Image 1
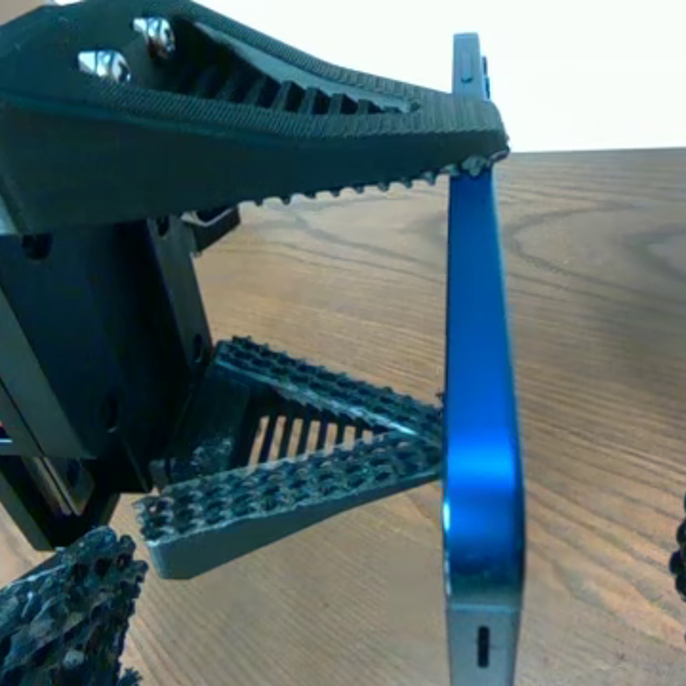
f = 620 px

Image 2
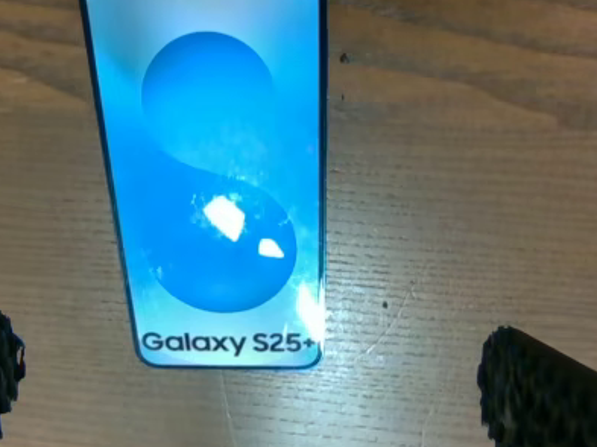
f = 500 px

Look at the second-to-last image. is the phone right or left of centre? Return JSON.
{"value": "right"}

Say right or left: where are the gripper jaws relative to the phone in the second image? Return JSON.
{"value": "right"}

